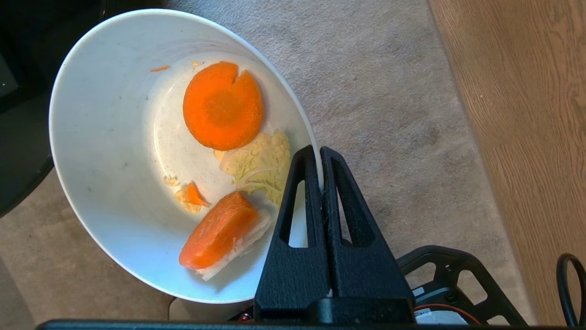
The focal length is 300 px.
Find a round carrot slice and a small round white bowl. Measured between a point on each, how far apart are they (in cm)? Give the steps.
Round carrot slice: pixel (222, 101), depth ≈ 14.2 cm
Small round white bowl: pixel (122, 142), depth ≈ 15.0 cm
Offset across the image ≈ 5.7 cm
Depth offset = 15.0 - 14.2 = 0.8 cm
Total distance = sqrt(offset across the image^2 + depth offset^2) = sqrt(5.7^2 + 0.8^2) = 5.8 cm
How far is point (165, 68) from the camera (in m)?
0.144
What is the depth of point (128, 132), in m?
0.151
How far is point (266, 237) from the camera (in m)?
0.152
